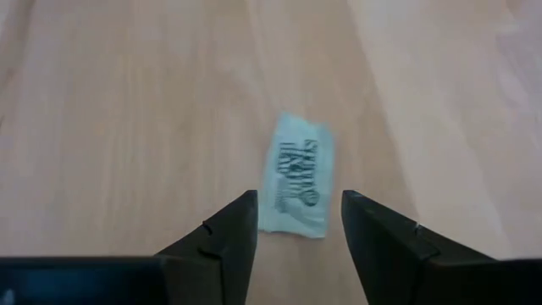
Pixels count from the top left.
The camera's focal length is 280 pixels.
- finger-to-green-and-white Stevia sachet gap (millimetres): 20
